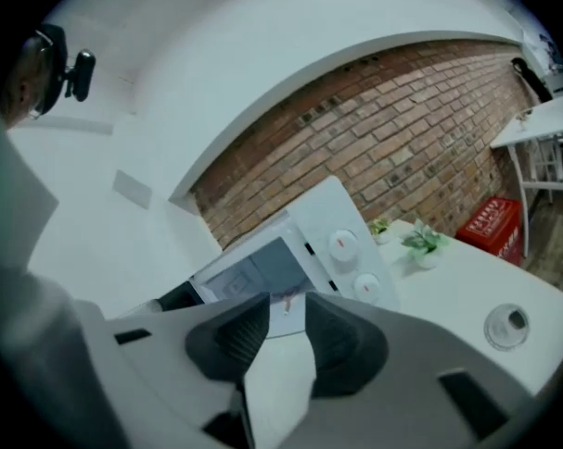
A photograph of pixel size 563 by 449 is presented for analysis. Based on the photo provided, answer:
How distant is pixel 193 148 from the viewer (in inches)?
20.33

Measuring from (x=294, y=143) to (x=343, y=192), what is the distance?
0.494 meters

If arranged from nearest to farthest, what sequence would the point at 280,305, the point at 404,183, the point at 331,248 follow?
1. the point at 331,248
2. the point at 280,305
3. the point at 404,183

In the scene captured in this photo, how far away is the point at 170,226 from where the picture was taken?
0.573 metres

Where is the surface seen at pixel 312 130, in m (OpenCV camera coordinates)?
(0.126, -0.395, 0.518)

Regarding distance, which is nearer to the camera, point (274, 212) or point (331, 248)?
point (331, 248)

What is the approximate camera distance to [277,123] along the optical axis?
0.549m

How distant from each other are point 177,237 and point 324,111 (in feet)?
2.847

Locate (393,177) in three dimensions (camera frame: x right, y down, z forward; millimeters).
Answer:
(454, -194, 459)

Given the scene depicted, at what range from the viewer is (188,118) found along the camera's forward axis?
0.494 m

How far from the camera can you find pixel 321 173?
54.2 cm

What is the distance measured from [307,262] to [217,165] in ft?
2.253

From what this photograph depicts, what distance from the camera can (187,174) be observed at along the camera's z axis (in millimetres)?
566

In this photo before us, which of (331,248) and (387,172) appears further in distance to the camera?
(387,172)

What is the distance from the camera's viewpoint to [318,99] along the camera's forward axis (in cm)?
48.0

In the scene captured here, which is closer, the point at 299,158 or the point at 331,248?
the point at 331,248

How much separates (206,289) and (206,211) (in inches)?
20.39

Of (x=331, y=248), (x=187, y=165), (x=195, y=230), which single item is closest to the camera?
(x=331, y=248)

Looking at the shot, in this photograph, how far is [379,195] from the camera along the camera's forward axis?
1.608 ft

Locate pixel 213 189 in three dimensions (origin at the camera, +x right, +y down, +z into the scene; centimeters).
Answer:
(-36.2, -18.8, 69.8)

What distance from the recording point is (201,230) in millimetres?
713

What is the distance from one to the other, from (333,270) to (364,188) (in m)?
0.460

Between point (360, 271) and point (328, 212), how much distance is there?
9.7 cm
